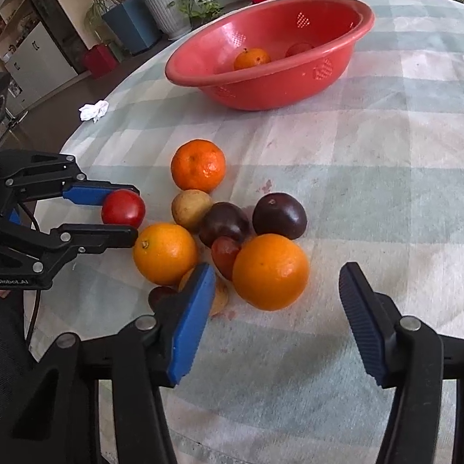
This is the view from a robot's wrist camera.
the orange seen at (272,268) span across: 0.034 m
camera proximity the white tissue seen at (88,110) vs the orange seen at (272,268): the orange
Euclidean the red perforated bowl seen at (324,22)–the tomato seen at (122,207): 0.257 m
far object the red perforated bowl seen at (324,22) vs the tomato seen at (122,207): the red perforated bowl
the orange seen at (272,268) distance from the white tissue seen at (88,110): 0.399 m
